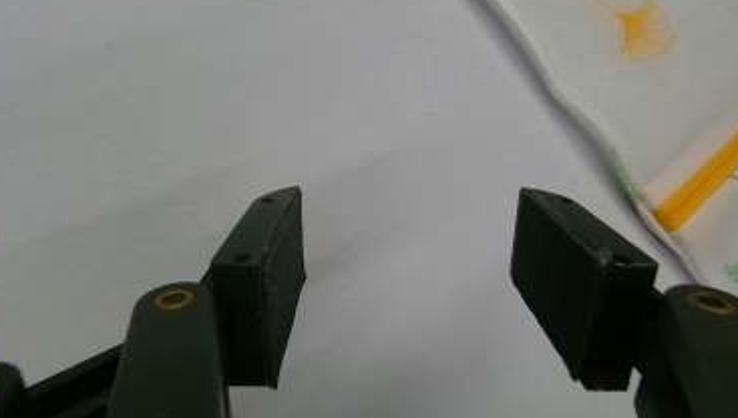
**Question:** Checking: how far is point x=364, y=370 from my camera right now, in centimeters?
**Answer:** Around 14.2 centimeters.

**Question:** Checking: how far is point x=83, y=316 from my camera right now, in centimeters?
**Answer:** Around 12.8 centimeters.

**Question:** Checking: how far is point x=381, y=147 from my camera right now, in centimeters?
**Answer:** Around 16.8 centimeters.

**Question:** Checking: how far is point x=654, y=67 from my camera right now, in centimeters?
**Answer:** Around 22.0 centimeters.

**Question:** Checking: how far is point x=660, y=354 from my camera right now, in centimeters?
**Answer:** Around 6.7 centimeters.

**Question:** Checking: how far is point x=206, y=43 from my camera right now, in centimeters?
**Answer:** Around 16.4 centimeters.

